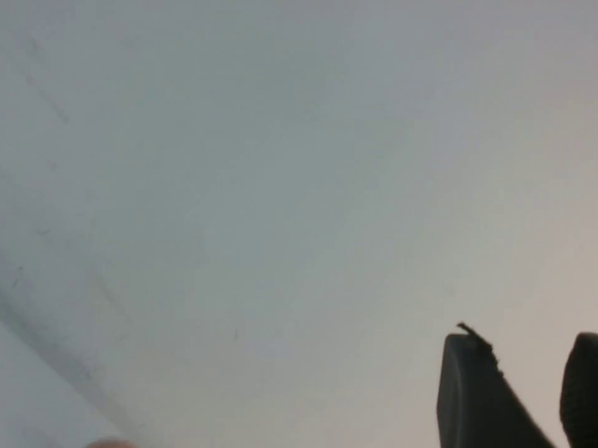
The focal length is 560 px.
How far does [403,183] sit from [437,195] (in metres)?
0.036

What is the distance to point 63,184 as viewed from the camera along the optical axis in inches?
21.35

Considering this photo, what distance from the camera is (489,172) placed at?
1.786 ft

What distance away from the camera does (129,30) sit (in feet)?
1.625

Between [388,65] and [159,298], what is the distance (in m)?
0.325

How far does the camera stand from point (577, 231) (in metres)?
0.570

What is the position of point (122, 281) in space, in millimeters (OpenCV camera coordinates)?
(-180, 59, 579)

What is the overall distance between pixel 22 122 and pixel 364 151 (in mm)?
316

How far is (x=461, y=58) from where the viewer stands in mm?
505

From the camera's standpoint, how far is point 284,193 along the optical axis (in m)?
0.549

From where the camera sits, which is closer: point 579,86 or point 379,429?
point 579,86

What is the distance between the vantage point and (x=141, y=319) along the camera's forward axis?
1.950 feet

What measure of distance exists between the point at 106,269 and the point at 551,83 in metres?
0.464

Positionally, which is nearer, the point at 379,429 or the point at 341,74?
the point at 341,74

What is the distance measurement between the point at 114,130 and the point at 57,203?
94 millimetres

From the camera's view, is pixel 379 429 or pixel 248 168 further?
pixel 379 429

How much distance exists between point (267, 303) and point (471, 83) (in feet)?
0.970

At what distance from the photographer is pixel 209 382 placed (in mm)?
622

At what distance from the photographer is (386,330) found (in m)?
0.606

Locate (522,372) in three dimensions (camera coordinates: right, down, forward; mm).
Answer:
(251, 167, 628)

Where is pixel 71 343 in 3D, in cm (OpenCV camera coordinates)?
(-24.0, 12.7, 60.1)
